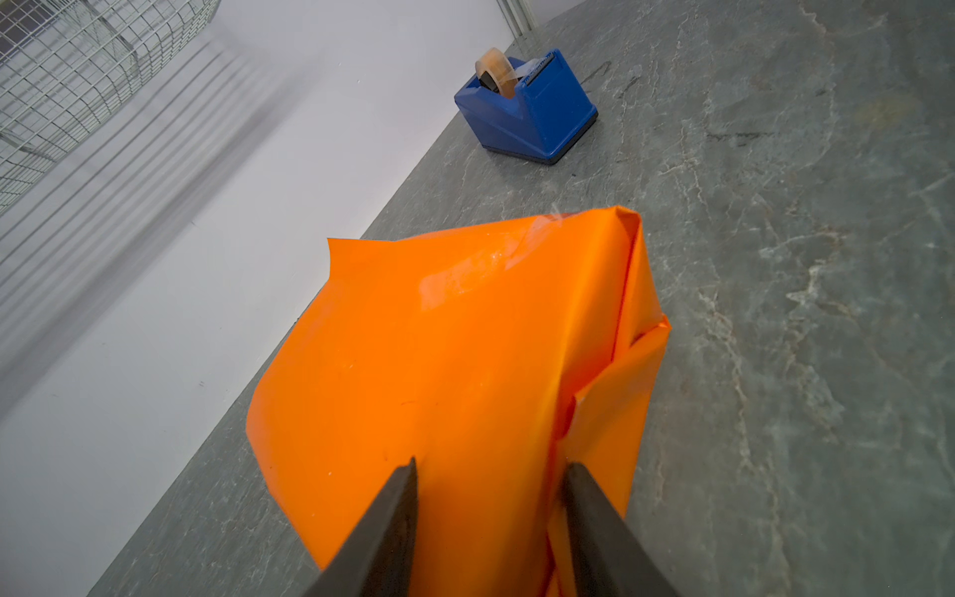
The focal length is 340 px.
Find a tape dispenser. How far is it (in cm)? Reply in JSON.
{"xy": [537, 118], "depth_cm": 28.4}
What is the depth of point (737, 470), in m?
0.120
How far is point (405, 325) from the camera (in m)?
0.151
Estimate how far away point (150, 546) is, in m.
0.363
